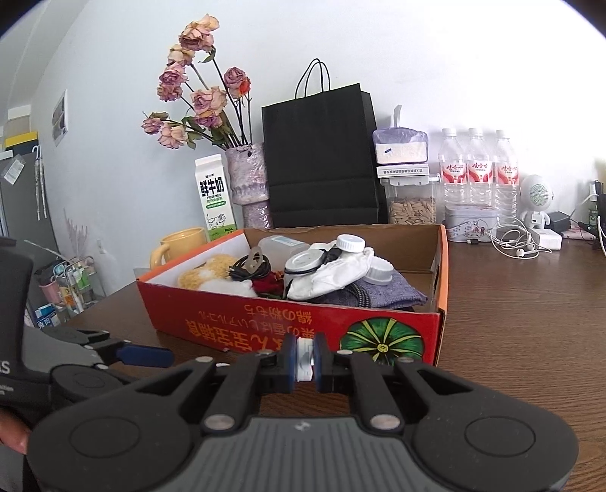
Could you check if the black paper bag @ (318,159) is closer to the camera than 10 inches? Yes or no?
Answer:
no
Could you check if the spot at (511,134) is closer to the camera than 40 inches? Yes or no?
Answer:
yes
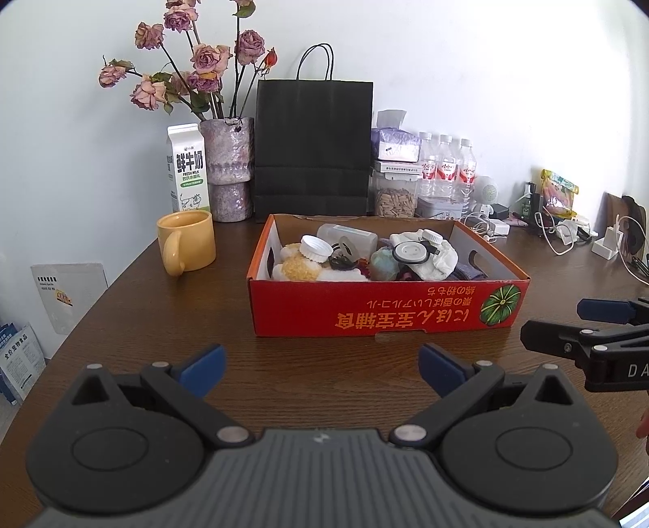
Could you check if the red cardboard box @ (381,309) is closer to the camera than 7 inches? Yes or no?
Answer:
no
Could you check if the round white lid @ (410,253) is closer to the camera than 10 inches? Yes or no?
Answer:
no
